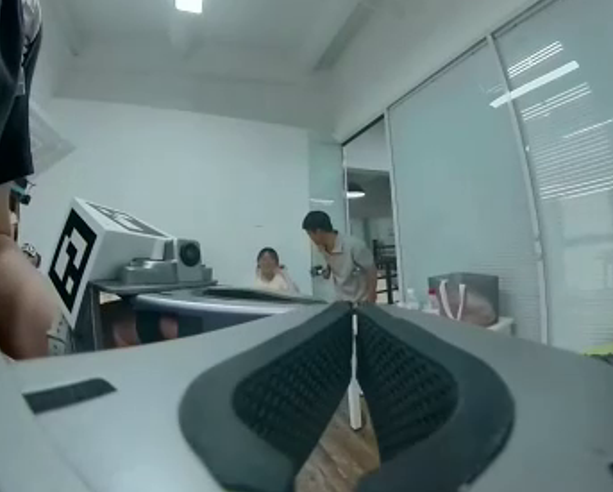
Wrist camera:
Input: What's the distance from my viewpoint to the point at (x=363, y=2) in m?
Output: 1.72
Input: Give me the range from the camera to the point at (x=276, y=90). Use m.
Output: 2.80
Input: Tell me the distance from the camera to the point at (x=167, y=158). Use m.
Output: 2.55
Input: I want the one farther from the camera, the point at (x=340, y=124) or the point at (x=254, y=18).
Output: point at (x=340, y=124)
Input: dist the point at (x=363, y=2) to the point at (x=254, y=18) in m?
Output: 1.16
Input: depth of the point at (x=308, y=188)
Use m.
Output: 2.88
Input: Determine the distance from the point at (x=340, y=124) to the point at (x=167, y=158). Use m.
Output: 1.92
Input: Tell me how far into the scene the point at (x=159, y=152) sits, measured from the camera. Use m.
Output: 2.53
